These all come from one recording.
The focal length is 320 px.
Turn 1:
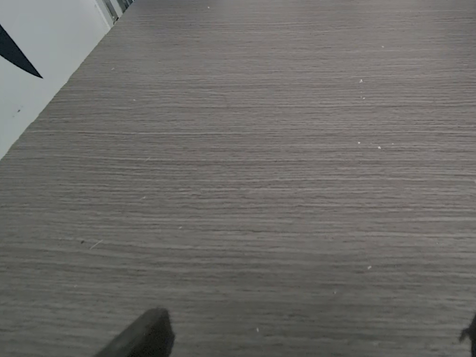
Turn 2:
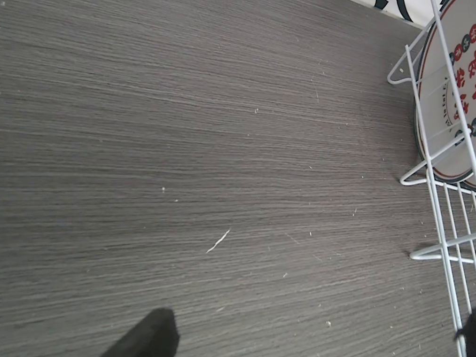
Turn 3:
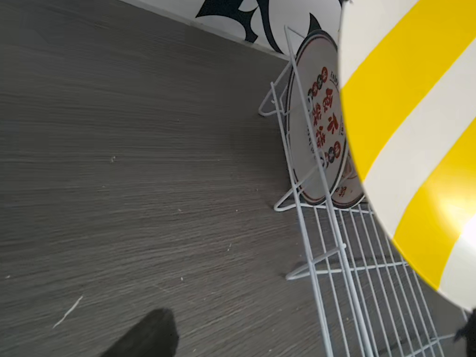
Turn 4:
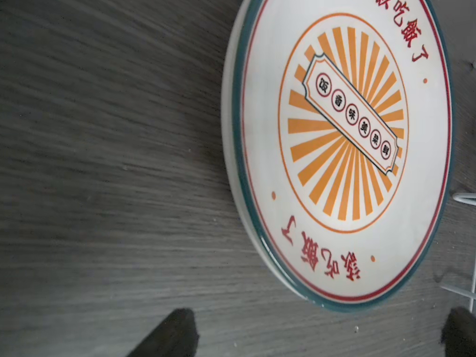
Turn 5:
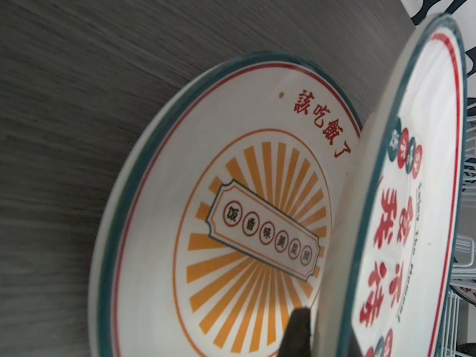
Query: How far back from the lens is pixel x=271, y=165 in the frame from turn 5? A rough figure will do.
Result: 185 mm
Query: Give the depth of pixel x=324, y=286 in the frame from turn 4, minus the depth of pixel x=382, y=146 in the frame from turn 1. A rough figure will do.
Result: -53 mm
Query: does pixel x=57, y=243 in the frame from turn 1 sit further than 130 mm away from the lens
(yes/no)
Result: yes
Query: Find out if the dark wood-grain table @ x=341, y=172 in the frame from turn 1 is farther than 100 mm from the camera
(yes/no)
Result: yes
